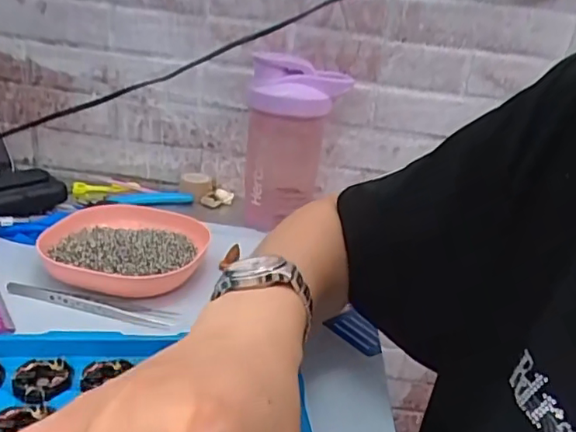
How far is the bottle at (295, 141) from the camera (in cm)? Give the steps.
Edges: (306, 60), (248, 224)
True span across the view ≈ 18.9 cm
Span in the image = sqrt((306 - 248)^2 + (224 - 60)^2) = 174 px
Focal length ≈ 550 px
Depth = focal length * true span / span in the image = 550 * 18.9 / 174 = 59.7 cm
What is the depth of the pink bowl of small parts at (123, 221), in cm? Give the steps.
Edges: (39, 236), (201, 263)
True span across the view ≈ 14.5 cm
Span in the image = sqrt((201 - 39)^2 + (263 - 236)^2) = 164 px
Depth = focal length * true span / span in the image = 550 * 14.5 / 164 = 48.6 cm
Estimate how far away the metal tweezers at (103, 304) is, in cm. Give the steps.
Edges: (6, 286), (176, 322)
True span across the view ≈ 13.5 cm
Span in the image = sqrt((176 - 6)^2 + (322 - 286)^2) = 174 px
Depth = focal length * true span / span in the image = 550 * 13.5 / 174 = 42.7 cm
